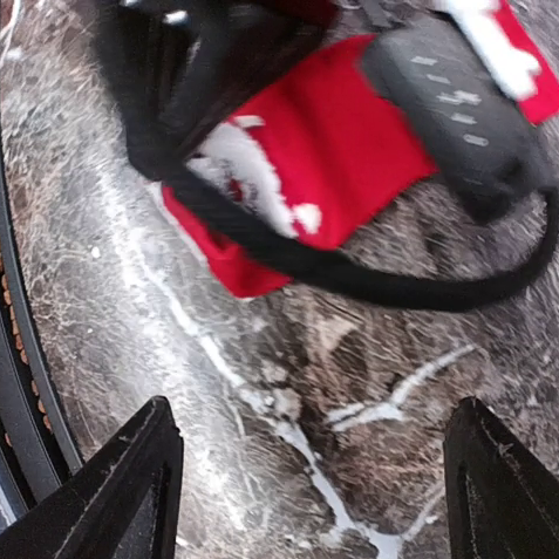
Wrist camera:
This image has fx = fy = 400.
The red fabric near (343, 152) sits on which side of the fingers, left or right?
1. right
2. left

1

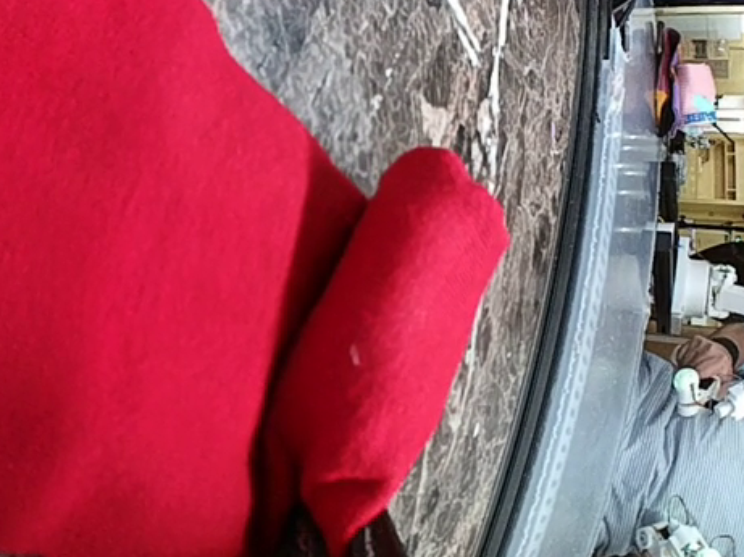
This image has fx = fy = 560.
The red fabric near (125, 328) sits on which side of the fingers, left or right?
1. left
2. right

1

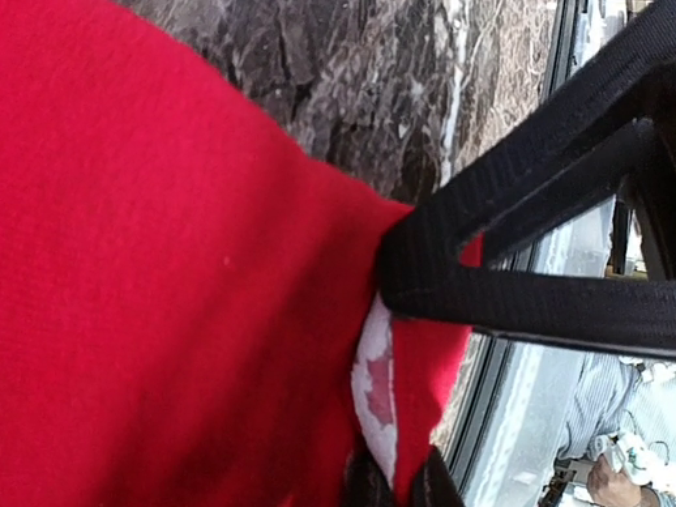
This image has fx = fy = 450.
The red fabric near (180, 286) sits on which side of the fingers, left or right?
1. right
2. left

2

